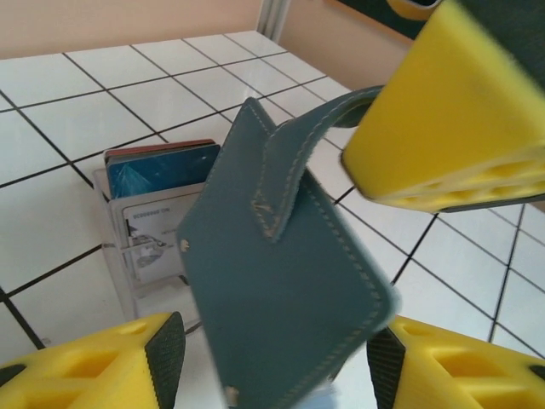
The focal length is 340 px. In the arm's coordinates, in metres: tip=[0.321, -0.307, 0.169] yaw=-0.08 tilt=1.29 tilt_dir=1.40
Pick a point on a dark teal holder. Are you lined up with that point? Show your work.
Dark teal holder: pixel (282, 281)
Where the gripper would land if lowered vertically: (273, 332)
Error right in the image ≈ 0.001 m
Error up in the image ≈ 0.012 m
Image right, in the arm's axes = (cos(yaw), sin(yaw)) = (cos(-0.08), sin(-0.08)) = (0.997, -0.080)
Image up, in the arm's axes = (-sin(yaw), cos(yaw)) = (0.080, 0.997)
Move = error right × image right + error up × image up = 0.001 × (0.997, -0.080) + 0.012 × (0.080, 0.997) = (0.002, 0.012) m
New position = tip + move = (0.321, -0.307) + (0.002, 0.012) = (0.323, -0.295) m
Length of the move = √(0.002² + 0.012²) = 0.012 m
Lined up (within 0.02 m)? 0.012 < 0.02, so yes
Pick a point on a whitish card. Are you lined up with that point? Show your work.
Whitish card: pixel (153, 239)
Where the gripper would land if lowered vertically: (273, 332)
Error right in the image ≈ -0.055 m
Error up in the image ≈ 0.111 m
Image right, in the arm's axes = (cos(yaw), sin(yaw)) = (cos(-0.08), sin(-0.08)) = (0.997, -0.080)
Image up, in the arm's axes = (-sin(yaw), cos(yaw)) = (0.080, 0.997)
Move = error right × image right + error up × image up = -0.055 × (0.997, -0.080) + 0.111 × (0.080, 0.997) = (-0.046, 0.115) m
New position = tip + move = (0.321, -0.307) + (-0.046, 0.115) = (0.275, -0.192) m
Length of the move = √((-0.046)² + 0.115²) = 0.124 m
Lined up (within 0.02 m)? 0.124 ≥ 0.02, so no
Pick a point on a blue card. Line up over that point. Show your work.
Blue card: pixel (166, 170)
Where the gripper would land if lowered vertically: (273, 332)
Error right in the image ≈ -0.057 m
Error up in the image ≈ 0.153 m
Image right, in the arm's axes = (cos(yaw), sin(yaw)) = (cos(-0.08), sin(-0.08)) = (0.997, -0.080)
Image up, in the arm's axes = (-sin(yaw), cos(yaw)) = (0.080, 0.997)
Move = error right × image right + error up × image up = -0.057 × (0.997, -0.080) + 0.153 × (0.080, 0.997) = (-0.045, 0.157) m
New position = tip + move = (0.321, -0.307) + (-0.045, 0.157) = (0.276, -0.150) m
Length of the move = √((-0.045)² + 0.157²) = 0.163 m
Lined up already (within 0.02 m)? 0.163 ≥ 0.02, so no
